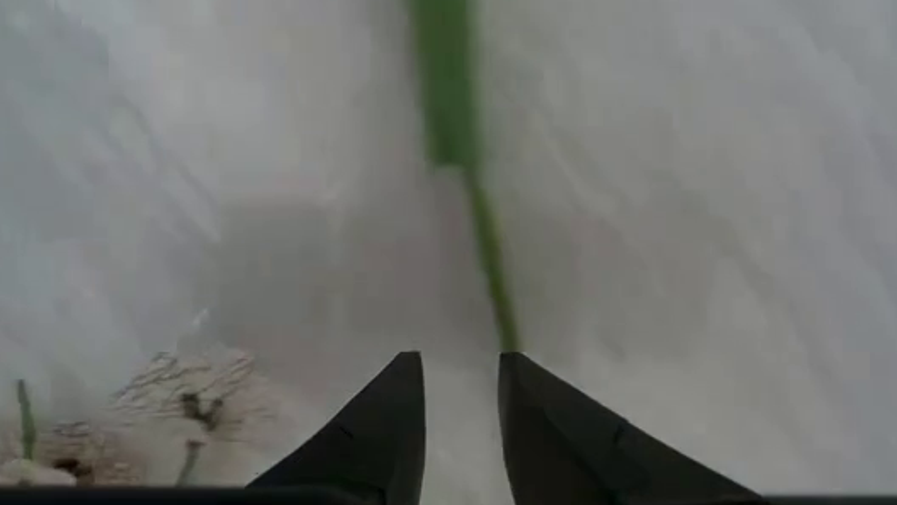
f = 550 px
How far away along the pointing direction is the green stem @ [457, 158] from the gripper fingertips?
Still 0.018 meters.

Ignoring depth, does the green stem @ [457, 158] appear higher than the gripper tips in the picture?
Yes.

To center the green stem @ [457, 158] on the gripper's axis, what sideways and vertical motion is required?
Go 0.001 meters left and 0.039 meters up.

